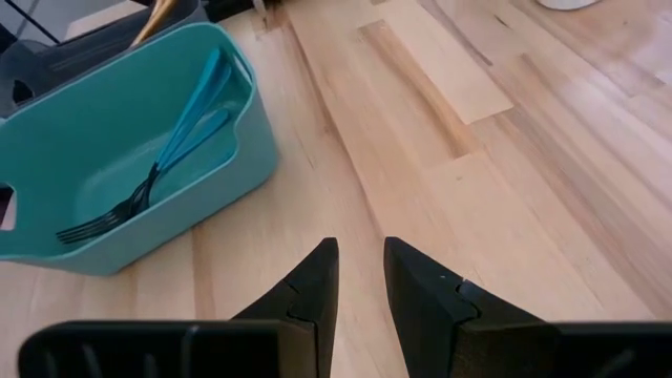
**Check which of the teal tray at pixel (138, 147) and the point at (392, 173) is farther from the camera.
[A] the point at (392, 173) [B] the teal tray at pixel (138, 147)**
[B] the teal tray at pixel (138, 147)

